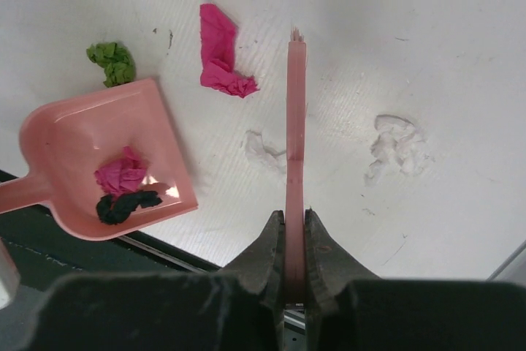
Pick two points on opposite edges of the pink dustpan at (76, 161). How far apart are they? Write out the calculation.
Actual size: about 13.9 cm
Edge pixels: (57, 102), (103, 239)
Size in the image = sqrt((103 - 57)^2 + (239 - 102)^2) = 145 px
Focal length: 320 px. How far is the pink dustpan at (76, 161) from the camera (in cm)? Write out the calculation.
Depth = focal length * actual size / size in the image = 320 * 13.9 / 145 = 30.7 cm
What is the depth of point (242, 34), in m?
0.313
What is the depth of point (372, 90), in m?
0.333
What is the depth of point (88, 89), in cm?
33.4
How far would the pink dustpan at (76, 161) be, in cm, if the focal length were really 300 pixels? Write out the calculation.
Depth = focal length * actual size / size in the image = 300 * 13.9 / 145 = 28.8 cm
